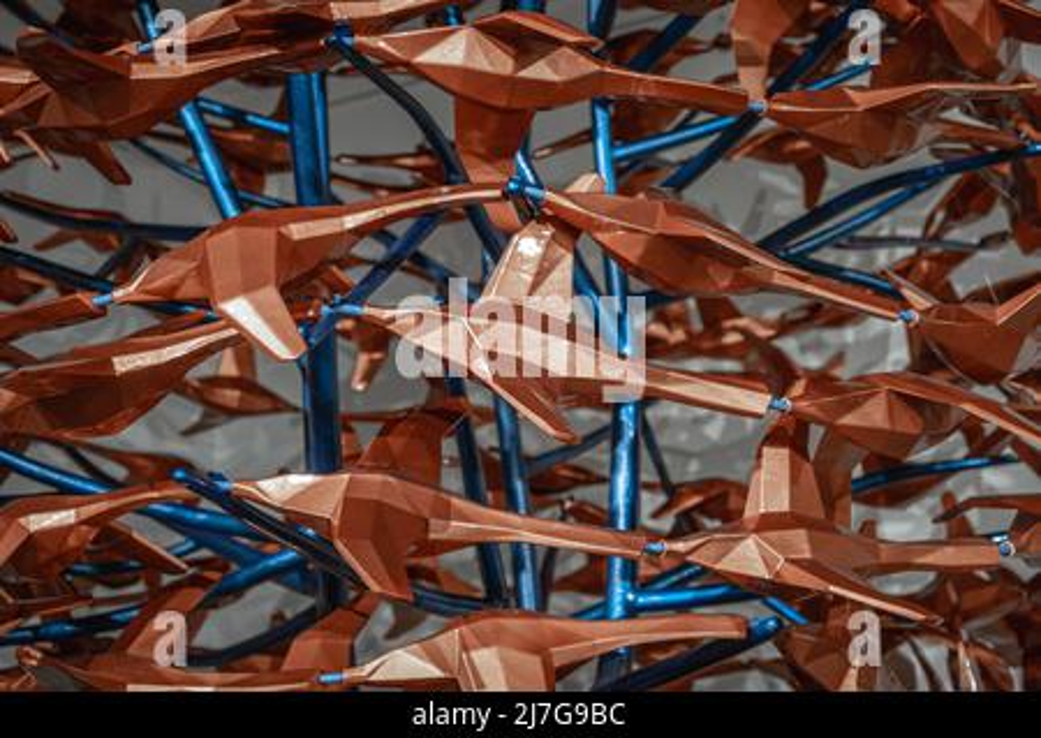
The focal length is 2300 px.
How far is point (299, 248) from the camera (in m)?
2.271
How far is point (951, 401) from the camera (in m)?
2.460
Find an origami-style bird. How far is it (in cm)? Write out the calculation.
Pixel: (410, 510)
Opposite edges: (230, 486), (646, 537)
Apparent span = √((646 - 230)² + (537 - 486)²) = 419 px
Physical span ≈ 42.1 cm
Depth = focal length × physical span / apparent span = 2300 × 42.1 / 419 = 231.1 cm
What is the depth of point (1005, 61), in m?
2.614
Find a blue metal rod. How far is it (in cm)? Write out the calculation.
Pixel: (325, 350)
Opposite edges: (306, 77), (325, 470)
Apparent span = √((325 - 306)² + (470 - 77)²) = 393 px
Physical span ≈ 43.9 cm
Depth = focal length × physical span / apparent span = 2300 × 43.9 / 393 = 256.9 cm
